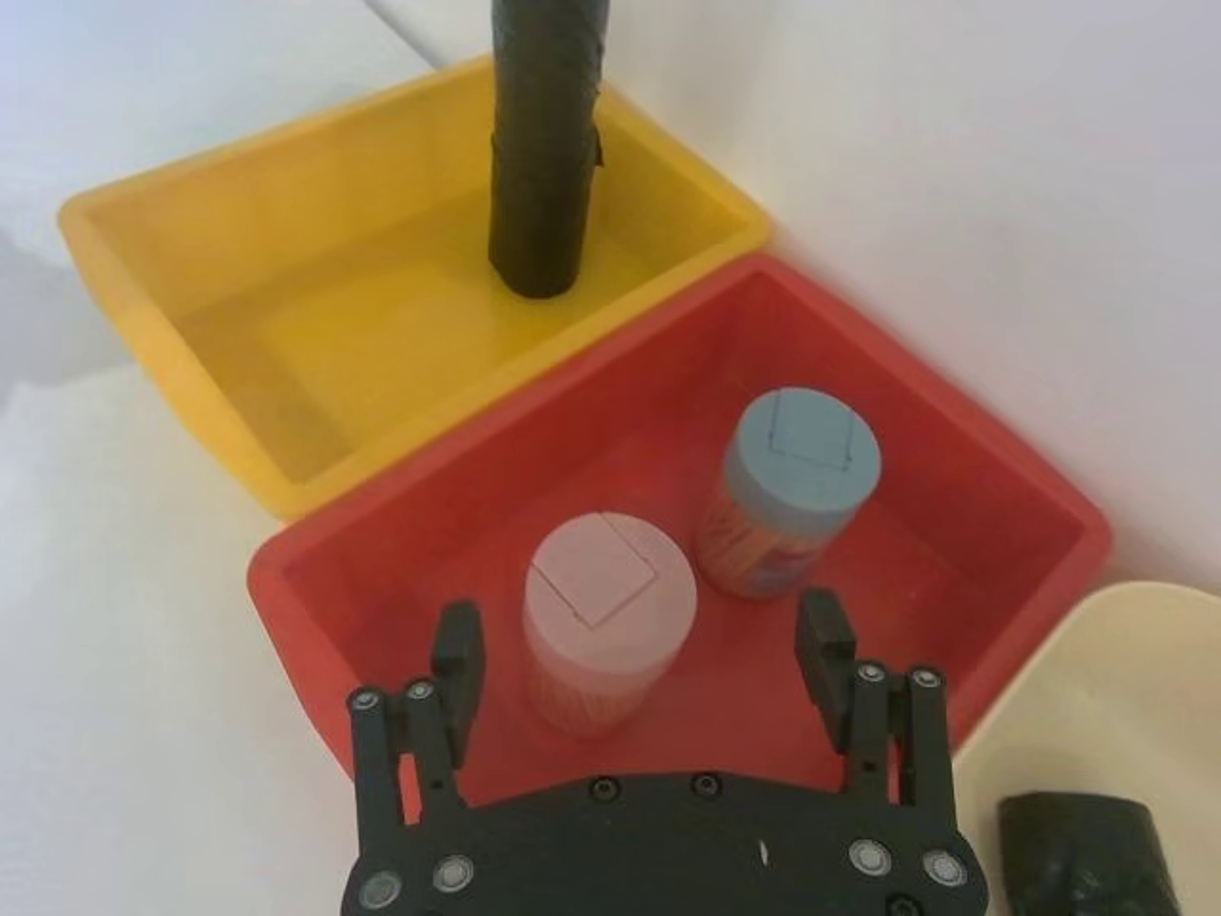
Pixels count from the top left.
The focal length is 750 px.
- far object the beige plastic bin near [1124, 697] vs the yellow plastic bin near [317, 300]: the yellow plastic bin
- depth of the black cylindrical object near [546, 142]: 30.0 centimetres
